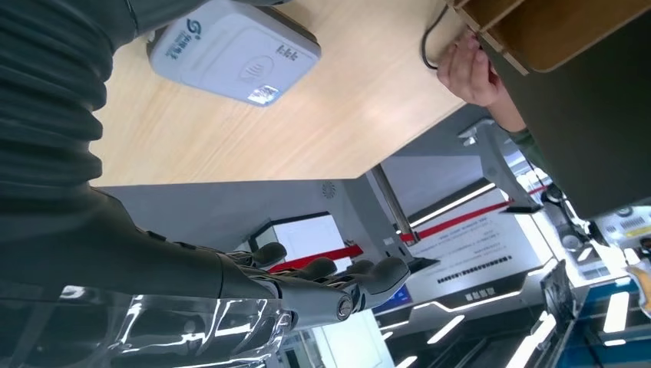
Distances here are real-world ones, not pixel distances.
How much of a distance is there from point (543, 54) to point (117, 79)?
1.017 feet

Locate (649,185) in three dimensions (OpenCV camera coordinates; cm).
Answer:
(21.0, -0.2, 21.2)

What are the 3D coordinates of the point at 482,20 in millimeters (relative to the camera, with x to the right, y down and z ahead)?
(92, -98, 191)

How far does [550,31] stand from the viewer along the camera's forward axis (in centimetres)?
20.8

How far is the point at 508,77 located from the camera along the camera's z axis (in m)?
0.282

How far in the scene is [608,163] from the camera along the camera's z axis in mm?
228

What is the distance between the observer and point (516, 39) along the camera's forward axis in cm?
22.1

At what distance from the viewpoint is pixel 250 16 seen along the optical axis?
22.2 cm

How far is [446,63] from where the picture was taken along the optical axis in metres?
0.396

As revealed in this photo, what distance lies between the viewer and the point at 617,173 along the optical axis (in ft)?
0.735

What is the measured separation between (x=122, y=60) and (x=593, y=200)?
0.362 metres

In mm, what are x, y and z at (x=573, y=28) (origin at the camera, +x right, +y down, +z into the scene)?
(152, -98, 200)

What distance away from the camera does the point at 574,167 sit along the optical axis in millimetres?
245

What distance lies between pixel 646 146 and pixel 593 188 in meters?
0.038

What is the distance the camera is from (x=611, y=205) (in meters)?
0.227

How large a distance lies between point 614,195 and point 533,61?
4.29 inches

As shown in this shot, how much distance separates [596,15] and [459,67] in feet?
0.602
